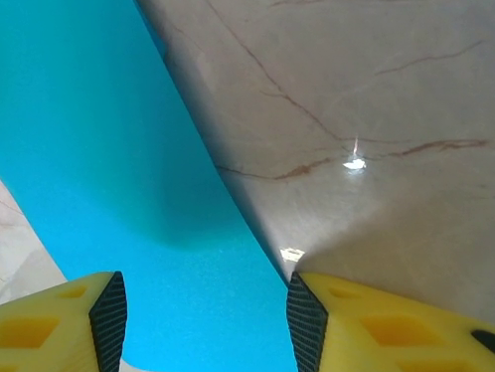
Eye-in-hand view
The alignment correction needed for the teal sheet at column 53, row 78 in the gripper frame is 1.5 inches left and 1.7 inches up.
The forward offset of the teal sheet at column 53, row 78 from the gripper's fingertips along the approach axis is 1.0 inches.
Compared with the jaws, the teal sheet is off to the left.
